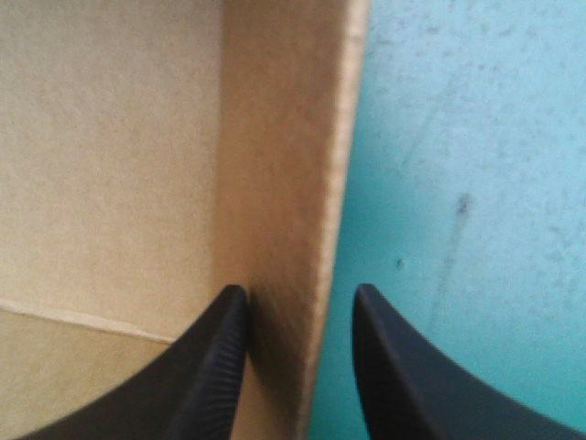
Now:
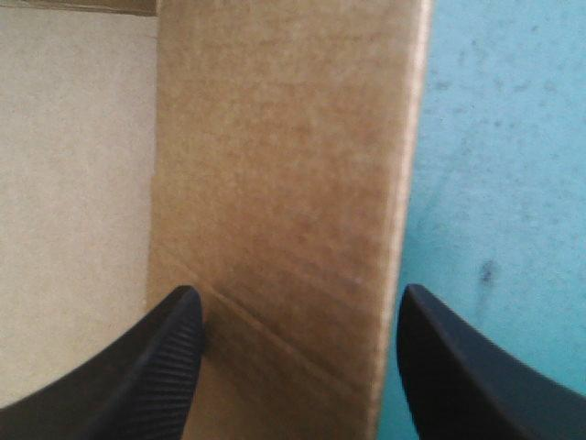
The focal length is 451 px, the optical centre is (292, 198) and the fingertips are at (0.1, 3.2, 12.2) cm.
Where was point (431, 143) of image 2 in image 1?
[420, 84]
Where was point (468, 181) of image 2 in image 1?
[451, 120]
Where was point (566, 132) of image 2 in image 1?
[543, 76]
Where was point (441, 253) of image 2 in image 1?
[423, 186]
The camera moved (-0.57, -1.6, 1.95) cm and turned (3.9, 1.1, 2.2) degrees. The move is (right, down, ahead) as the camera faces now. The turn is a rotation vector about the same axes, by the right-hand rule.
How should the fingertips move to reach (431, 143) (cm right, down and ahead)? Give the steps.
Same point in image 1: (420, 84)
Lens distortion: small
With the camera's turn undone = (420, 84) rotated by (-3.9, -1.1, -2.2) degrees = (405, 112)
Shift in y = 112 − 143 = -31 px
Pixels from centre = 112 − 198 = -86 px
Depth = (focal length × move down − pixels from centre × move ahead) ÷ shift = (451 × (-1.6) − (-86) × 1.95) ÷ (-31) = (-721.6 − (-167.7)) ÷ (-31) = -553.9 ÷ (-31) = 17.9 cm
Right of the camera = (x − centre x) × depth ÷ focal length = (431 − 292) × 17.9 ÷ 451 = 5.5 cm
Down from the camera = (y − centre y) × depth ÷ focal length = (143 − 198) × 17.9 ÷ 451 = -2.2 cm
From the fingertips = (right, down, depth) − fingertips = (5.5, -2.2, 17.9) − (0.1, 3.2, 12.2) = (5.4, -5.4, 5.7) cm
Between the fingers? no
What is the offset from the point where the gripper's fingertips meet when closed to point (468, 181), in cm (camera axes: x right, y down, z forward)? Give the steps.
Same point in image 1: (451, 120)
Lens distortion: small
With the camera's turn undone = (451, 120) rotated by (-3.9, -1.1, -2.2) degrees = (437, 146)
Shift in y = 146 − 181 = -35 px
Pixels from centre = 146 − 198 = -52 px
Depth = (focal length × move down − pixels from centre × move ahead) ÷ shift = (451 × (-1.6) − (-52) × 1.95) ÷ (-35) = (-721.6 − (-101.4)) ÷ (-35) = -620.2 ÷ (-35) = 17.7 cm
Right of the camera = (x − centre x) × depth ÷ focal length = (468 − 292) × 17.7 ÷ 451 = 6.9 cm
Down from the camera = (y − centre y) × depth ÷ focal length = (181 − 198) × 17.7 ÷ 451 = -0.7 cm
From the fingertips = (right, down, depth) − fingertips = (6.9, -0.7, 17.7) − (0.1, 3.2, 12.2) = (6.8, -3.9, 5.5) cm
Between the fingers? no
